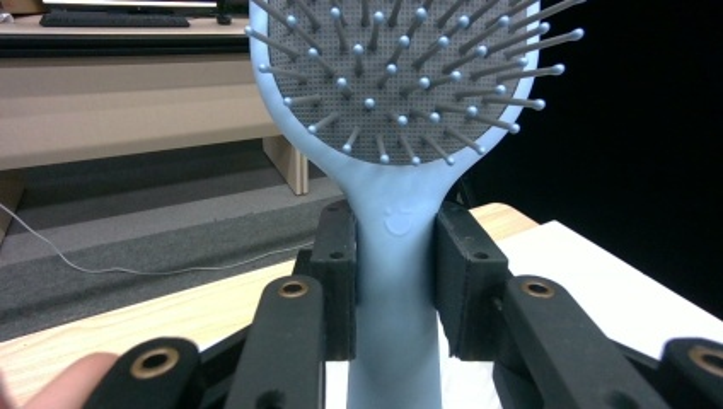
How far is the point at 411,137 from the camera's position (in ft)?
0.277

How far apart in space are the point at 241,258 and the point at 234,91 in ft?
2.171

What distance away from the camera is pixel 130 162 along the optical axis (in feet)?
6.561

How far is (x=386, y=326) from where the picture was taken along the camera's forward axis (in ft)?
0.297

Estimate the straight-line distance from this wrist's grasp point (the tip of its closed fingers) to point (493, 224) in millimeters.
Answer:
494

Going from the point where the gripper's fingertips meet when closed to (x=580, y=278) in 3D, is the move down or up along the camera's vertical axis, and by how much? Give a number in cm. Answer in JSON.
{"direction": "down", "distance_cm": 8.1}

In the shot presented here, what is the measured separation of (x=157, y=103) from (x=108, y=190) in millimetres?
682

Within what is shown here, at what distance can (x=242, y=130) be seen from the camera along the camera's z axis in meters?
1.574

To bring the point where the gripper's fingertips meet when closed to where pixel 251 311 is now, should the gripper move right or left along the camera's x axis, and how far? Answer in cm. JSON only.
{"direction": "left", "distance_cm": 12.7}

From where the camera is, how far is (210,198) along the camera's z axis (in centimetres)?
177.3

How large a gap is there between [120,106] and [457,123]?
1.531 m

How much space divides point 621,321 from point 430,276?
40.9 cm

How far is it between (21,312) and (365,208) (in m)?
1.530

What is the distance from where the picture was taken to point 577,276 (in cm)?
44.7

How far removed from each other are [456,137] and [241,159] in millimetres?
2207

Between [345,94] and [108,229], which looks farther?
[108,229]

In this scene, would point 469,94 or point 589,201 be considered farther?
point 589,201

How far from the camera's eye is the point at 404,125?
8.3 centimetres

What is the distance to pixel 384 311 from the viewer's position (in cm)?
9.1

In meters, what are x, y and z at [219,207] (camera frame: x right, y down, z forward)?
(-0.662, 0.009, 1.713)

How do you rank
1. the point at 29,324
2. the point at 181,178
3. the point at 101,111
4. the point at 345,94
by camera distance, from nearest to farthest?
the point at 345,94, the point at 29,324, the point at 101,111, the point at 181,178

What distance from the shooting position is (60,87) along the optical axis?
118.3 centimetres

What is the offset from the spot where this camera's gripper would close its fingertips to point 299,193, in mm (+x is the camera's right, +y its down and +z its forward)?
(-324, -66, 1748)

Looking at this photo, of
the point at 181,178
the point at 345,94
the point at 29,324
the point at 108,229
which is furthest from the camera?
the point at 181,178

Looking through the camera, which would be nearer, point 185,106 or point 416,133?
point 416,133

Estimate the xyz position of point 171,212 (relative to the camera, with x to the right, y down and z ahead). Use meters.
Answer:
(-0.851, 0.031, 1.646)

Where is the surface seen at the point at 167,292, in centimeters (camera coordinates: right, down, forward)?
(-66.4, 29.8, 126.0)
